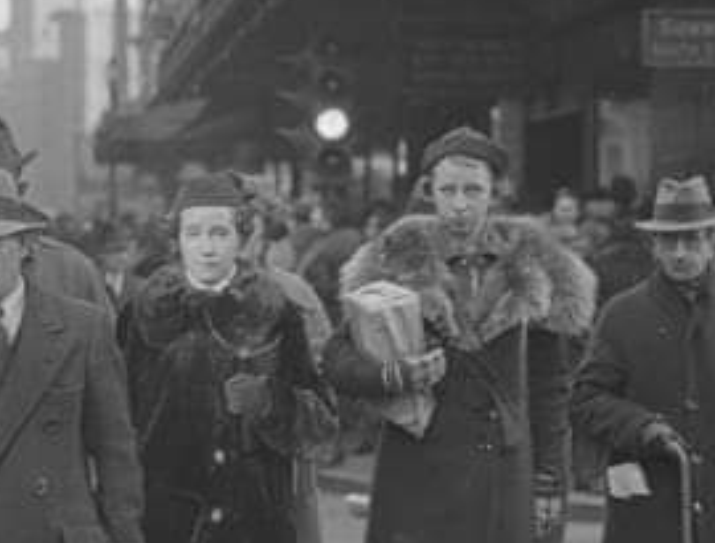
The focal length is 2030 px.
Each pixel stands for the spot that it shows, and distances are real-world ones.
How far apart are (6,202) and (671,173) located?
1148 cm

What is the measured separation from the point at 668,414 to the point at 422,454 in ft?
3.11

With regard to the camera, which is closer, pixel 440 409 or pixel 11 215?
pixel 11 215

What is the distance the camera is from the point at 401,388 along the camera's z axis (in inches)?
225

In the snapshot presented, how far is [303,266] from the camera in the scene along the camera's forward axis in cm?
1447

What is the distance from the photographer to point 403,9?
18.7m

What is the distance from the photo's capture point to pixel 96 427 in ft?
16.7

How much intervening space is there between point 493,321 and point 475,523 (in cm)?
60

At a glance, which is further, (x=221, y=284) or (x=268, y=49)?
(x=268, y=49)

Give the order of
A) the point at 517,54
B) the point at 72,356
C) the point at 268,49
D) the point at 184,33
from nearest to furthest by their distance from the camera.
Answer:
the point at 72,356 < the point at 517,54 < the point at 268,49 < the point at 184,33

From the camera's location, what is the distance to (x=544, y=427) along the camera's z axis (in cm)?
638

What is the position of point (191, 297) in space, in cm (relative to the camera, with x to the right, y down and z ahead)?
(-45, 7, 553)

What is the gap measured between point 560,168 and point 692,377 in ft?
46.8

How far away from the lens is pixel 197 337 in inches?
219

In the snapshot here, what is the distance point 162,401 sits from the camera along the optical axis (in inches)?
220

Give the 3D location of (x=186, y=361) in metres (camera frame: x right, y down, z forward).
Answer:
(-0.47, 0.25, 5.55)

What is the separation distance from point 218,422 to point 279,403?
0.19 metres

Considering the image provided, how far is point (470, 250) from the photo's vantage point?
6.12 m

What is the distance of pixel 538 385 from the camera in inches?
250

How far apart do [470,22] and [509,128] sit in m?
2.78

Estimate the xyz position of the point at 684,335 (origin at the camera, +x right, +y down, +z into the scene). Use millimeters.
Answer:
(1050, 205, 6541)

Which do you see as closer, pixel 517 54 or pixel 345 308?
pixel 345 308

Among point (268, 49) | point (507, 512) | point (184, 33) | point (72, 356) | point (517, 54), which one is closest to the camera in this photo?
point (72, 356)
